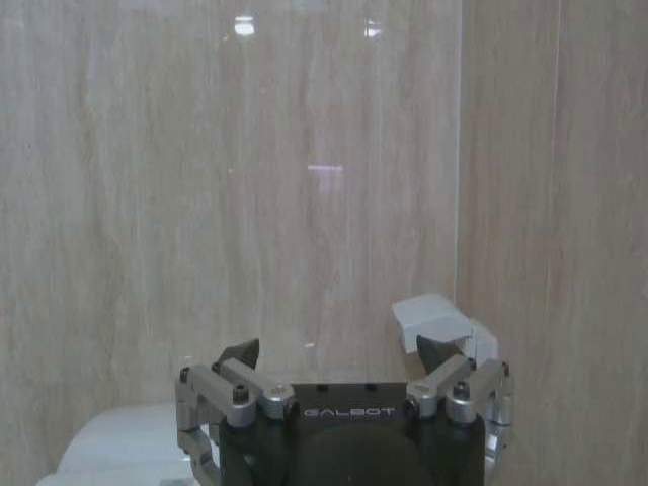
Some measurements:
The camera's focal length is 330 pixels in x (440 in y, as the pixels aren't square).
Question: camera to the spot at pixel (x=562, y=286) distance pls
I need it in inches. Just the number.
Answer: 15

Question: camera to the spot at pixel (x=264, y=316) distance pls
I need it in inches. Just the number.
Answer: 23

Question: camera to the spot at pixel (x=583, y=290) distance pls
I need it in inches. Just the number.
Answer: 14

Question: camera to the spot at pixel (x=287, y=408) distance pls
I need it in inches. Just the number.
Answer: 5

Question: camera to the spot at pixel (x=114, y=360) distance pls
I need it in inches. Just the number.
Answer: 23

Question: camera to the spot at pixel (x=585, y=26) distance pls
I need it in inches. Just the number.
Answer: 13

